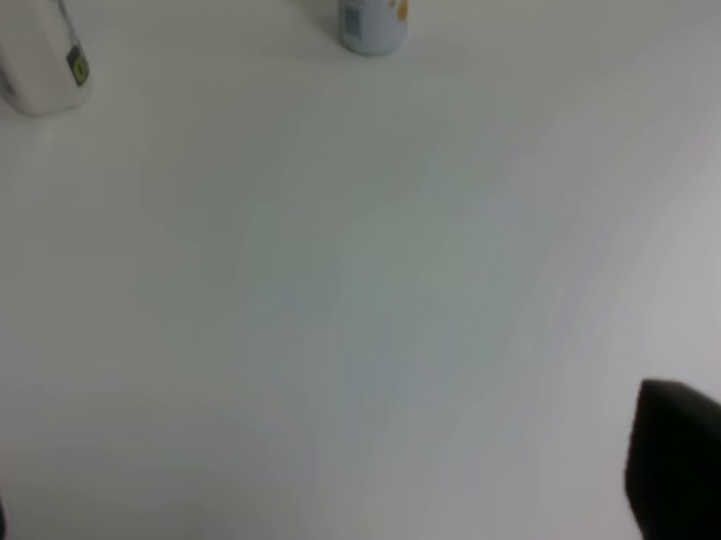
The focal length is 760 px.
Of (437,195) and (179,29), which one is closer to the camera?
(437,195)

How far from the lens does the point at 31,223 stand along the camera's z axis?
0.470 metres

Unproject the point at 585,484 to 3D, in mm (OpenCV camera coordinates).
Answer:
(110, 105, 373)

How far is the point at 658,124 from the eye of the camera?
517 mm

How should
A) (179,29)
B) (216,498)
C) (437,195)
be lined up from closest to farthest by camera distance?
(216,498), (437,195), (179,29)

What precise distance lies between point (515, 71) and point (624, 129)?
88 millimetres

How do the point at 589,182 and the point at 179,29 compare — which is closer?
the point at 589,182

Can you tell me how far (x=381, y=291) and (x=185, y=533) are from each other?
6.51 inches

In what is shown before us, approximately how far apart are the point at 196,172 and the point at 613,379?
0.282 m

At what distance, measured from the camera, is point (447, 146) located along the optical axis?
506mm

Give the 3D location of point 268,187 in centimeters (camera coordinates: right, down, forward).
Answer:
(-5.8, -5.2, 48.6)

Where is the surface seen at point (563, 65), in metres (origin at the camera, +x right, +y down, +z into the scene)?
(0.145, -0.146, 0.551)

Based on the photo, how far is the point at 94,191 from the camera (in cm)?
48.5

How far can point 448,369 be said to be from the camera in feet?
1.344

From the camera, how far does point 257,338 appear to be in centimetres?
42.2

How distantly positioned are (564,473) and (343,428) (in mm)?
112

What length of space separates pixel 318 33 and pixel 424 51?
81 millimetres

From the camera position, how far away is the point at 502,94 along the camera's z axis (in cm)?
53.5

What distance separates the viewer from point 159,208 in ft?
1.562

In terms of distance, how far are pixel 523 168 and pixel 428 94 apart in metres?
0.091

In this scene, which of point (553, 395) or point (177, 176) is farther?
point (177, 176)

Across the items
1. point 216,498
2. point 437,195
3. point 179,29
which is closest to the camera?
point 216,498

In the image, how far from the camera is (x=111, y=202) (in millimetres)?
480
